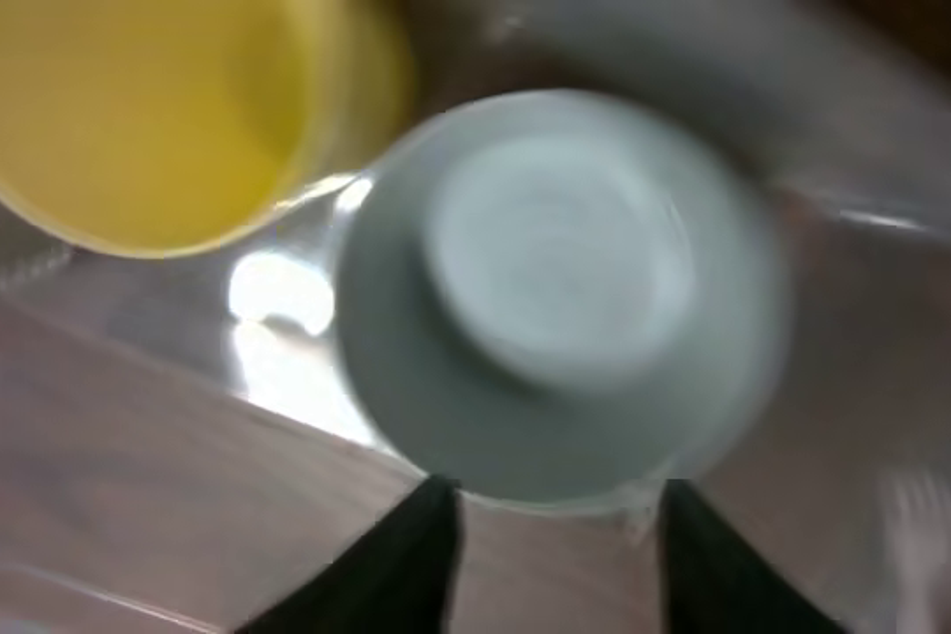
**Question:** How far does the yellow cup at (113, 117) sit from the gripper fingertips?
**Answer:** 134 mm.

